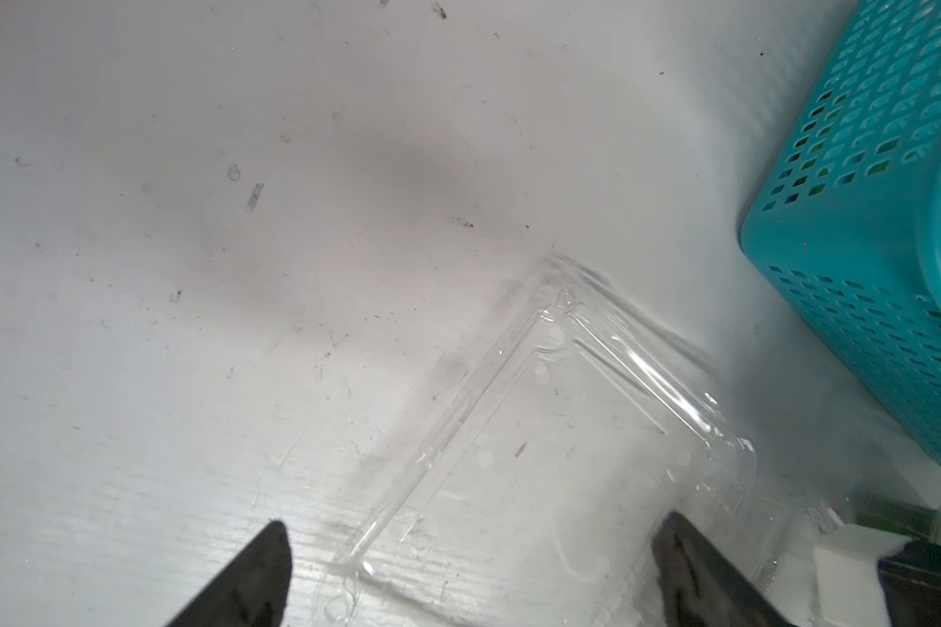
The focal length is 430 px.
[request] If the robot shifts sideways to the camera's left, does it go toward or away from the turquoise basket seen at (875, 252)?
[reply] away from
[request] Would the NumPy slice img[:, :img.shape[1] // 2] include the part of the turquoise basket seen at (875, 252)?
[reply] no
